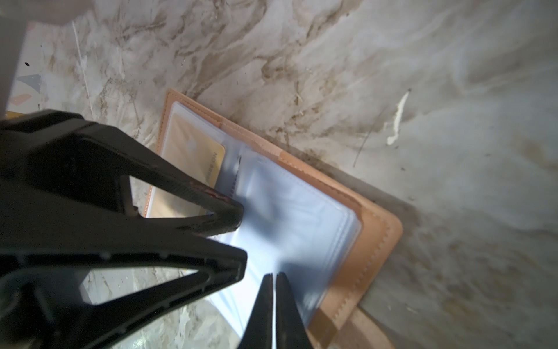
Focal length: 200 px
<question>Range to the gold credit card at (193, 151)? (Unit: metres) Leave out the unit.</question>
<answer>0.126</answer>
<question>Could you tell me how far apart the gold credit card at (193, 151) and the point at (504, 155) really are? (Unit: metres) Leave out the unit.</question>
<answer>0.140</answer>
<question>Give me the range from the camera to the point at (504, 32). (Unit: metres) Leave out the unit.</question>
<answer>0.060</answer>
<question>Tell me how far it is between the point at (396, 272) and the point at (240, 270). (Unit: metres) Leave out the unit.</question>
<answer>0.062</answer>
